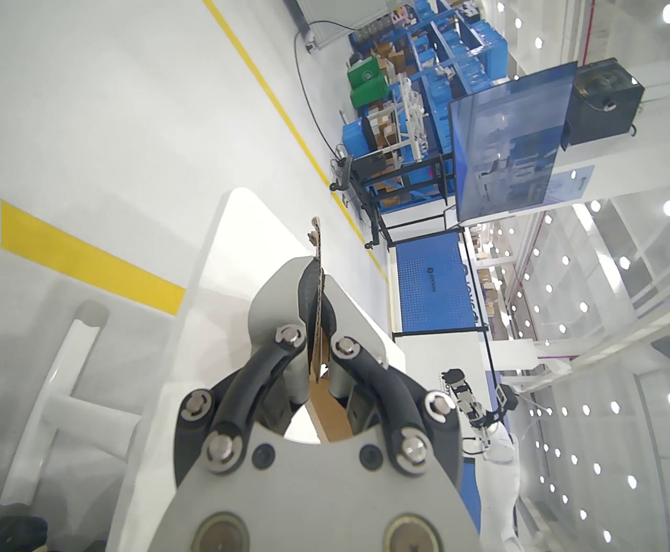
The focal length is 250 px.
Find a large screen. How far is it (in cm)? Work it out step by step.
Pixel: (503, 156)
Opposite edges: (454, 148), (561, 140)
Apparent size = sqrt((561 - 454)**2 + (148 - 140)**2) = 107 px
True size ~ 80.8 cm
Distance from the camera = focal length * true size / apparent size = 250 * 80.8 / 107 = 188.8 cm
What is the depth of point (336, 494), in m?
0.05
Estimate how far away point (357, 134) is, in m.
2.77
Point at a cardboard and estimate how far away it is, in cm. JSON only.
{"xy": [320, 308], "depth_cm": 11.4}
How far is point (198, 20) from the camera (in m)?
1.09
